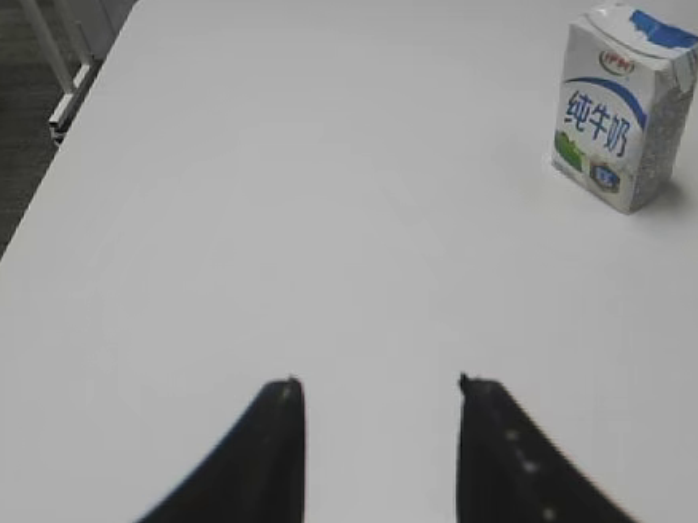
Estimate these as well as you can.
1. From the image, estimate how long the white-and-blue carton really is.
About 11cm
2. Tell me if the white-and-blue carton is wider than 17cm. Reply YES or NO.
NO
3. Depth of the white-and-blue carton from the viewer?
About 42cm
